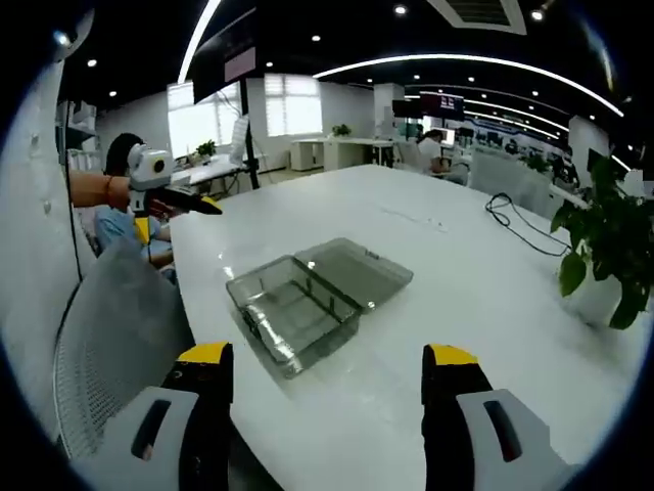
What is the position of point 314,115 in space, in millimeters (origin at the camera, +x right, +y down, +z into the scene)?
(-363, -3668, 5042)

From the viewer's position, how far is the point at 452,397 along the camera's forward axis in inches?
2.42

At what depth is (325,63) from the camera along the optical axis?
3962 mm

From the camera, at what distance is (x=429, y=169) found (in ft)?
6.444

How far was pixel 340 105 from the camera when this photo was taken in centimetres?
530.5

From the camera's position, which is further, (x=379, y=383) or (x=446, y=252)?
(x=446, y=252)

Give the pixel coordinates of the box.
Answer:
(312, 292)

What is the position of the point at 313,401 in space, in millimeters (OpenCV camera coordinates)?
(-15, 157, 185)

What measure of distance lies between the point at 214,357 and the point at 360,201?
663mm

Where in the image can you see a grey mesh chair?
(113, 327)

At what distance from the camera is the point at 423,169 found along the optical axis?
196.4 cm

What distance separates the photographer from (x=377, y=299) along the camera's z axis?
0.905 ft

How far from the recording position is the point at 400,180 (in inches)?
37.46

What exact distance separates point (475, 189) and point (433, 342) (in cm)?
99.9

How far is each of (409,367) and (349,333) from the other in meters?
0.084

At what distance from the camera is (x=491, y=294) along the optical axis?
292 millimetres

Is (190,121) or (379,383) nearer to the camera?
(379,383)

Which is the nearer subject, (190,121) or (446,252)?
(446,252)

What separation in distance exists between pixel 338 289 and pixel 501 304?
0.921ft
